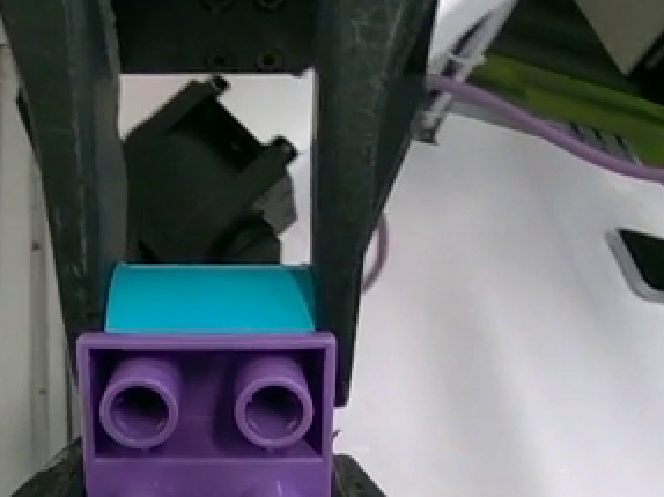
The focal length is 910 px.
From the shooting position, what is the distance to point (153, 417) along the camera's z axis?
116mm

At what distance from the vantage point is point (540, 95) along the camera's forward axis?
3.066 meters

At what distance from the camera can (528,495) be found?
1.886 feet

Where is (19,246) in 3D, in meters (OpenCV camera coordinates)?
(-0.192, -0.002, 0.548)

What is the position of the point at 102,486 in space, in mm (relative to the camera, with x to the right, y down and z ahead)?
(-31, 32, 118)

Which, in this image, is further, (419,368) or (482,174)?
(482,174)

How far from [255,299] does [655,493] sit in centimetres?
57.8

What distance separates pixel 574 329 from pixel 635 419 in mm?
84

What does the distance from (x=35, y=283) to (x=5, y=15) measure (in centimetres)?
43.1

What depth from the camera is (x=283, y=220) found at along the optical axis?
17.13 inches

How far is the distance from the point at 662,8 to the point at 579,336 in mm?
3022

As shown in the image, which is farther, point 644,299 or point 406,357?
point 644,299

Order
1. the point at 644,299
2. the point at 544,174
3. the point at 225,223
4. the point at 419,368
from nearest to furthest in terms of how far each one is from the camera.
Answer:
the point at 225,223 → the point at 419,368 → the point at 644,299 → the point at 544,174

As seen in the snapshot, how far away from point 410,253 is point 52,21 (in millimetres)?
576

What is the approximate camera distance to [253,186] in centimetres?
41.3

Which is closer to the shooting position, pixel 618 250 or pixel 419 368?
pixel 419 368

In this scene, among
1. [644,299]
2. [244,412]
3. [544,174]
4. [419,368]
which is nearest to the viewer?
[244,412]

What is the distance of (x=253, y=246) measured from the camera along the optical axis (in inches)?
16.66

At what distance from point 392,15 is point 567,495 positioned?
0.520 metres

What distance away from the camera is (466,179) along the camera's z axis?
80.3 centimetres

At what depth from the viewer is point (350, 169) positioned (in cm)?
13.4

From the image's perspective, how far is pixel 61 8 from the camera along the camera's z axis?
0.127 m

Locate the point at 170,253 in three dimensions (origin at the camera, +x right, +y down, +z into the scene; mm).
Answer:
(-75, 2, 416)
